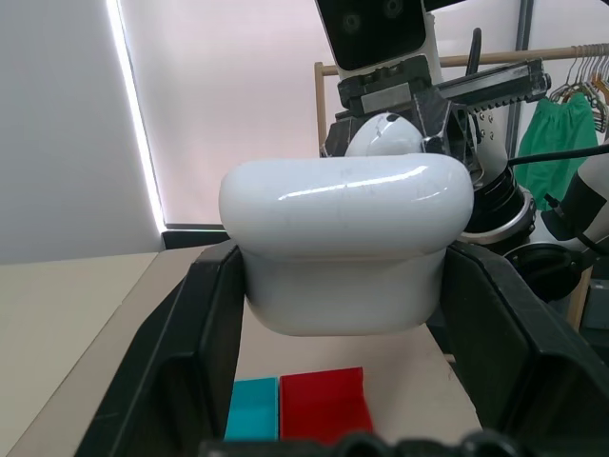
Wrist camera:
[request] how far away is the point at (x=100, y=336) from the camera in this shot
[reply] 46.8 cm
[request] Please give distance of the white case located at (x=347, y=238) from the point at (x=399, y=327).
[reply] 3.3 cm
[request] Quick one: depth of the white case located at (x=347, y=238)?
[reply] 7.7 cm
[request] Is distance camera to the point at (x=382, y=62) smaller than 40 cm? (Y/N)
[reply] Y
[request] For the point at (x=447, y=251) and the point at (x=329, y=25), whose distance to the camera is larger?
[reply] the point at (x=329, y=25)
